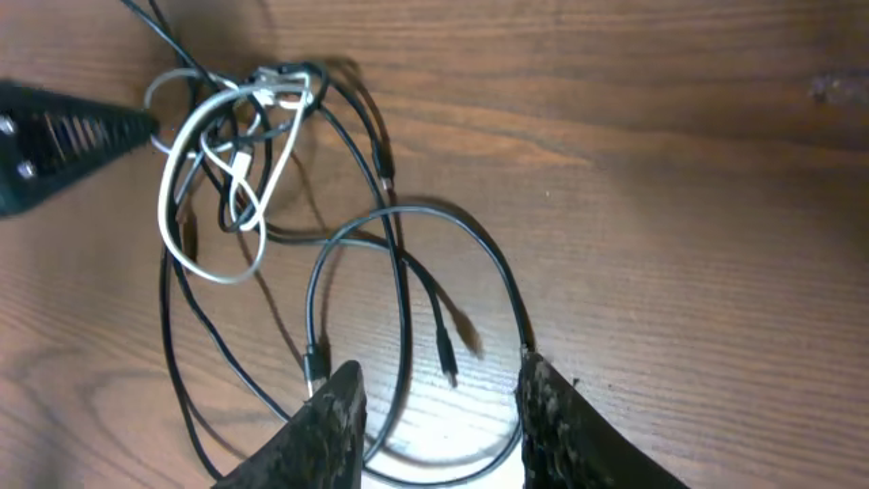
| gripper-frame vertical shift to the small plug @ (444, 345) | down: 4in |
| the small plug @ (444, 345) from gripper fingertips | 7in |
